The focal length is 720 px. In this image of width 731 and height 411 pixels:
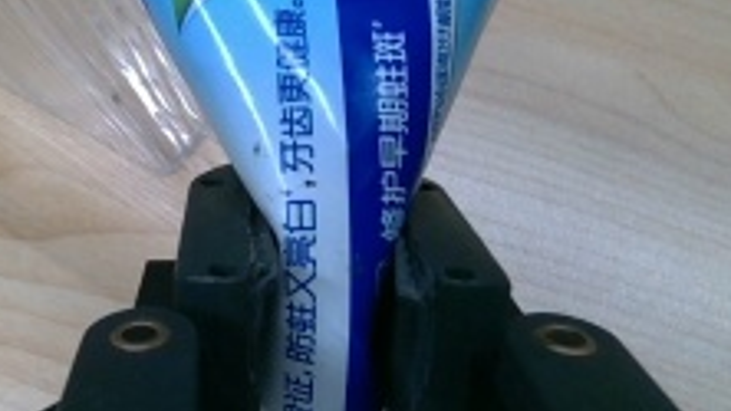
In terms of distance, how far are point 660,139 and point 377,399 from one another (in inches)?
5.82

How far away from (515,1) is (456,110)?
1.58 inches

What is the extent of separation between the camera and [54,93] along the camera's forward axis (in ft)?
0.710

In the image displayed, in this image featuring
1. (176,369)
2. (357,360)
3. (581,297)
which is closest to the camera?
(176,369)

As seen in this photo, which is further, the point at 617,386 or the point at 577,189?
the point at 577,189

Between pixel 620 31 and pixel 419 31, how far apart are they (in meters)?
0.157

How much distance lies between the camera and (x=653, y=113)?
0.209 meters

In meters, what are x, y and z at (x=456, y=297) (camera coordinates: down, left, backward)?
(0.009, -0.009, -0.075)

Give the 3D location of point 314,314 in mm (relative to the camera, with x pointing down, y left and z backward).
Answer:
(13, 6, -85)

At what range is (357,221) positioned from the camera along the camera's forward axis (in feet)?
0.273

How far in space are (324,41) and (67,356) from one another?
0.150 m

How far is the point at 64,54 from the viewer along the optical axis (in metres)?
0.221

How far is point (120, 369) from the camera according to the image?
0.208 feet

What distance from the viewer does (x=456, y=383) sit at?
0.078 meters

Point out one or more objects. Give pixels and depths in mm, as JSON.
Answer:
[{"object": "toothpaste tube", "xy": [330, 54], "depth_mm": 78}]

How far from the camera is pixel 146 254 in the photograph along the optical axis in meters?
0.199

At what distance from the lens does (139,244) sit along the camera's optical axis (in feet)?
0.656

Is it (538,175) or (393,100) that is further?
(538,175)
